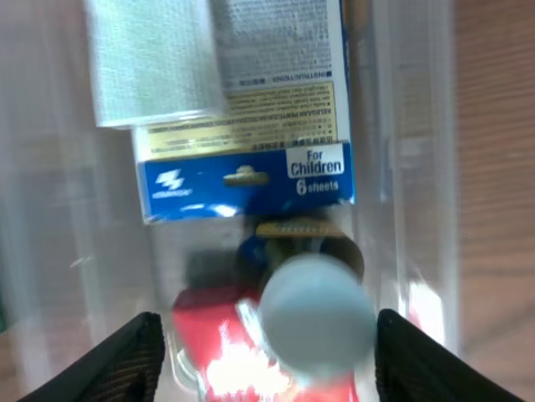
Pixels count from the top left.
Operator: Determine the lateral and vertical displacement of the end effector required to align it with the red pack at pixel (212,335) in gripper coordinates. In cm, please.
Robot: To line the gripper up with the red pack at pixel (212,335) in its own frame, it should move 2.1 centimeters to the left and 5.9 centimeters down.
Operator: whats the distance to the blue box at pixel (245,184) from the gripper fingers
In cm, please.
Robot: It measures 8.4 centimeters.
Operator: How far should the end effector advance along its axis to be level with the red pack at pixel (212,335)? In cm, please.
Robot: Around 5.4 centimeters forward.
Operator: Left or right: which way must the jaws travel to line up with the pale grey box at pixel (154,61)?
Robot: Easy: left.
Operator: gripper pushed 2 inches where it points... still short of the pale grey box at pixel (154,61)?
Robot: Yes.
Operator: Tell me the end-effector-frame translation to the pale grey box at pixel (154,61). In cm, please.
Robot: Move the gripper 3.9 centimeters to the left, 6.0 centimeters up and 7.3 centimeters forward.
